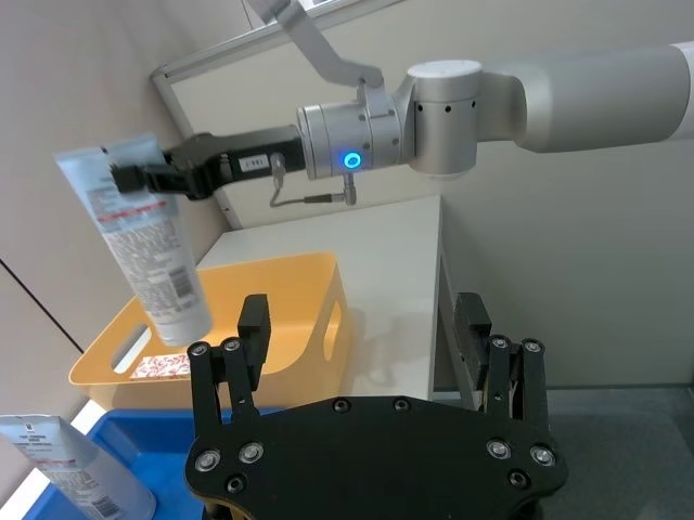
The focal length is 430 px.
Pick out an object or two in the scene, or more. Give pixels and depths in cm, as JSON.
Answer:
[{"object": "grey floor", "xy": [607, 456], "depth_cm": 110.9}, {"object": "aluminium-framed partition", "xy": [207, 55], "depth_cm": 80.5}]

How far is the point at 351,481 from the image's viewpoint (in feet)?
0.362

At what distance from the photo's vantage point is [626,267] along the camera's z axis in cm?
94.5

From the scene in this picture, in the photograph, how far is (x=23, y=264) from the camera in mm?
578

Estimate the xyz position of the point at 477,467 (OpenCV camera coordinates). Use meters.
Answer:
(0.034, 0.054, 0.111)

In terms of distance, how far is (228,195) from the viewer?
1.028 metres

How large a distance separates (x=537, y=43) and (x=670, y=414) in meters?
1.075

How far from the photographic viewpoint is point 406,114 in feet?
1.057

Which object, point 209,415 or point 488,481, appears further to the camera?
point 209,415

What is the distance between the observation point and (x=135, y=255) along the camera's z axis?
1.121ft

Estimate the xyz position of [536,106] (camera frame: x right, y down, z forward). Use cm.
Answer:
(14.6, -11.8, 32.6)

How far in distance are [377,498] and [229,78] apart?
865 mm

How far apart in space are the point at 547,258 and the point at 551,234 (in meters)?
0.065

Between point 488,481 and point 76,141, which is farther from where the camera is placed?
point 76,141

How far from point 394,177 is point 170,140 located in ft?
1.590

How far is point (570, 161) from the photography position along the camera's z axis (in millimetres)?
821

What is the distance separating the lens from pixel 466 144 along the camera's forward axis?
0.334 metres

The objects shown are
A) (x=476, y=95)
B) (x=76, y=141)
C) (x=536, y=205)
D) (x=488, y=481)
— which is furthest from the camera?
(x=536, y=205)
